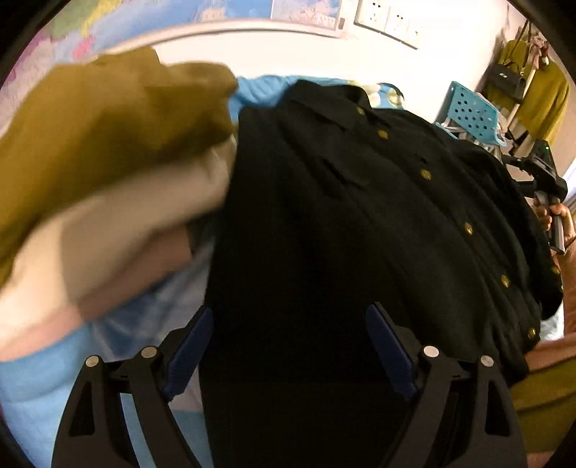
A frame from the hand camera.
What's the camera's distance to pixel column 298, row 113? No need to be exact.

Maybe 22 cm.

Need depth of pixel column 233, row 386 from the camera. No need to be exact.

Roughly 10 cm.

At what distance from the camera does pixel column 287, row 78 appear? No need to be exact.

Estimated at 28 cm.

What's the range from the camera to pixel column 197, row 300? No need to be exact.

13 cm, roughly.

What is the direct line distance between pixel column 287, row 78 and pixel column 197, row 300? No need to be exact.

Around 35 cm.

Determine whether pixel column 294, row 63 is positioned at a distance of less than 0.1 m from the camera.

no

